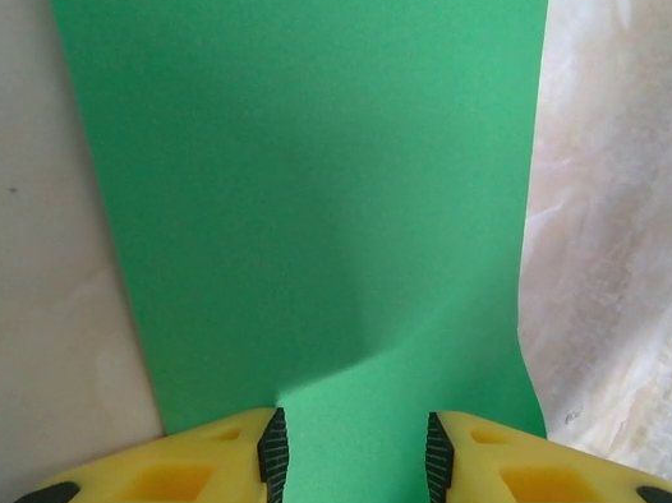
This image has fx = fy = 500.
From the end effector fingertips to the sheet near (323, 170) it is 4.9 cm.
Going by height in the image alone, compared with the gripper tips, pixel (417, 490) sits lower.
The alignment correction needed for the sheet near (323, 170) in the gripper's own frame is 0.6 cm left and 4.7 cm up.
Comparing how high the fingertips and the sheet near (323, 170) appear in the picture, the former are lower.
